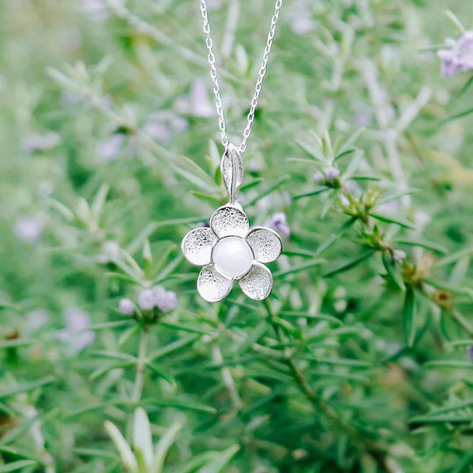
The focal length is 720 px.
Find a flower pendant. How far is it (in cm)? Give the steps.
Pixel: (232, 245)
Endpoints: (227, 294), (230, 144)
Span in the image = √((230 - 227)² + (294 - 144)²) = 150 px
Actual span ≈ 2.8 cm
Distance from the camera = focal length · actual span / span in the image = 720 · 2.8 / 150 = 13.4 cm
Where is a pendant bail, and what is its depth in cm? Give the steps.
Pixel: (231, 171)
Endpoints: (231, 142), (232, 204)
Span in the image = √((232 - 231)² + (204 - 142)²) = 62 px
Actual span ≈ 1.2 cm
Distance from the camera = focal length · actual span / span in the image = 720 · 1.2 / 62 = 13.9 cm
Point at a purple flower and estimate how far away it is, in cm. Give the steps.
Pixel: (76, 330)
Endpoints: (75, 307), (78, 352)
Span in the image = √((78 - 75)² + (352 - 307)²) = 45 px
Actual span ≈ 1.1 cm
Distance from the camera = focal length · actual span / span in the image = 720 · 1.1 / 45 = 17.6 cm
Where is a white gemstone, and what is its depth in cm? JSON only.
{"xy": [232, 256], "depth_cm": 13.1}
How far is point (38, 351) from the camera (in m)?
0.174
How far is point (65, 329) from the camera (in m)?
0.184
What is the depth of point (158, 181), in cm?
21.1
